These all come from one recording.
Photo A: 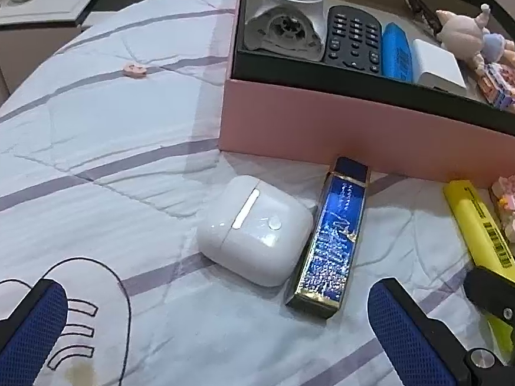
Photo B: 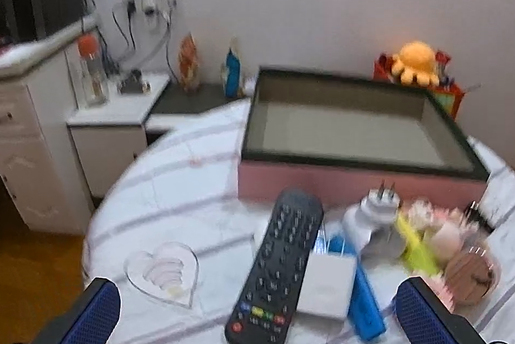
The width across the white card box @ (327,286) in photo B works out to 3.8 cm.
